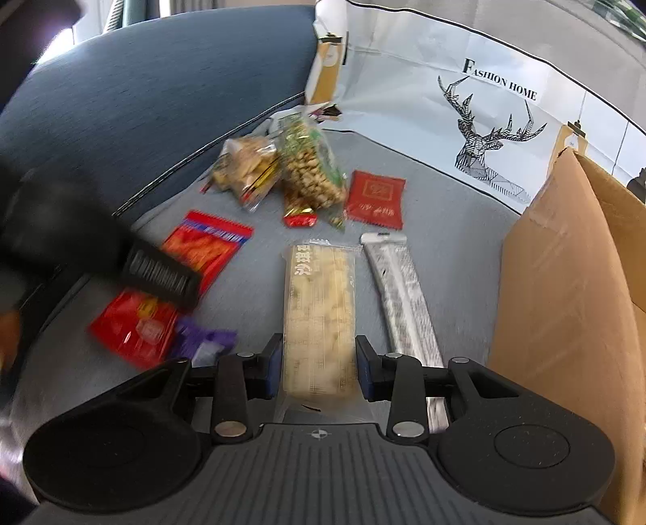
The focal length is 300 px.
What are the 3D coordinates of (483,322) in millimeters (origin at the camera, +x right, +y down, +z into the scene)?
(136, 43, 222)

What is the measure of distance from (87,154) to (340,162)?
25.5 centimetres

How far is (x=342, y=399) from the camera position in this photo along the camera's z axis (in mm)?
118

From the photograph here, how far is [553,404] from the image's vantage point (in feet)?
0.177

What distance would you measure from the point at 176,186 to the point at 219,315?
0.458 feet

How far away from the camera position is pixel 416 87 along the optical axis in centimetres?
39.2

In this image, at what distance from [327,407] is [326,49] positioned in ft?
1.391

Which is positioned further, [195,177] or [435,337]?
[195,177]

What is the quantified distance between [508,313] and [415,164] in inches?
8.54

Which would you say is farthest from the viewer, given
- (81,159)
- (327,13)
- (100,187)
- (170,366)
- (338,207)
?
(327,13)

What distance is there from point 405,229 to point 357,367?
0.586 feet

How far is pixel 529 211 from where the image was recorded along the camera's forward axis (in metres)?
0.236

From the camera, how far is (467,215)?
0.973ft

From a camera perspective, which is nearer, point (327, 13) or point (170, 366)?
point (170, 366)

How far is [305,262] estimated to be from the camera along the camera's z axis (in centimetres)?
14.9

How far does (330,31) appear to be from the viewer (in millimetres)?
332

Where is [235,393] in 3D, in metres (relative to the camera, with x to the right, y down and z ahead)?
(-0.022, 0.032, 0.071)

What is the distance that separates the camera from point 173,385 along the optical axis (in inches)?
2.85

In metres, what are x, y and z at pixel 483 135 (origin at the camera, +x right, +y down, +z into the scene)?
(0.252, -0.209, 0.381)

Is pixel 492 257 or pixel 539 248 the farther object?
pixel 492 257

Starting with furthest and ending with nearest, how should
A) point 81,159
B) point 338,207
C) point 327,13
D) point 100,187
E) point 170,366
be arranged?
point 327,13 → point 338,207 → point 100,187 → point 81,159 → point 170,366

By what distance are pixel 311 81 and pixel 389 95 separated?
0.438 feet

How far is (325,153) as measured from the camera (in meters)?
0.243
